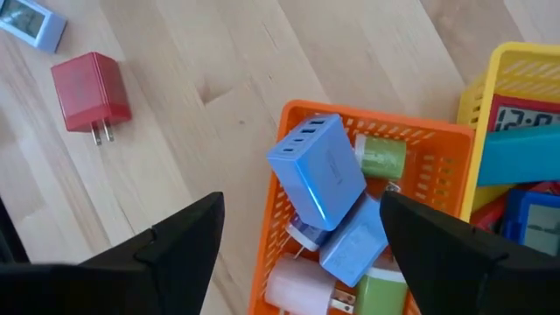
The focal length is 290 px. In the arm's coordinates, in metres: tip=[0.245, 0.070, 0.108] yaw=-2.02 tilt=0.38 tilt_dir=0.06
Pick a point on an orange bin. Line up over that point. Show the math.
Orange bin: at (411, 131)
Where the gripper would land: (314, 188)
Gap right in the picture ≈ 0.057 m
Gap up in the picture ≈ 0.032 m
Picture right, in the arm's axes = (cos(yaw), sin(yaw)) = (cos(-2.02), sin(-2.02)) = (-0.434, -0.901)
Picture up, in the arm's axes = (-sin(yaw), cos(yaw)) = (0.901, -0.434)
Move = gap right × picture right + gap up × picture up = 0.057 × (-0.434, -0.901) + 0.032 × (0.901, -0.434) = (0.004, -0.065) m
New position = tip + move = (0.245, 0.070) + (0.004, -0.065) = (0.249, 0.005) m
Length of the move = √(0.004² + (-0.065)²) = 0.065 m
Already lined up (within 0.02 m)? 0.065 ≥ 0.02, so no
